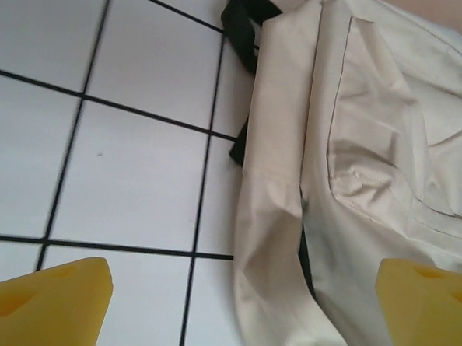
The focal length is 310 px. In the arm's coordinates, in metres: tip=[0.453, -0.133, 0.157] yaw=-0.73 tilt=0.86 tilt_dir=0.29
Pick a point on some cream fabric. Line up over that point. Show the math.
Cream fabric: pixel (369, 127)
Spot straight below the gripper: (134, 252)
Offset right in the picture ≈ 0.171 m
Offset up in the picture ≈ 0.102 m
Picture right, in the arm's axes = (cos(yaw), sin(yaw)) = (cos(-0.73), sin(-0.73)) = (0.745, -0.667)
Picture up, in the arm's axes = (-sin(yaw), cos(yaw)) = (0.667, 0.745)
Move = offset right × picture right + offset up × picture up = 0.171 × (0.745, -0.667) + 0.102 × (0.667, 0.745) = (0.195, -0.038) m
New position = tip + move = (0.453, -0.133) + (0.195, -0.038) = (0.648, -0.171) m
Distance to move = √(0.195² + (-0.038)²) = 0.199 m
Lined up before moving (within 0.02 m)? 0.199 ≥ 0.02, so no
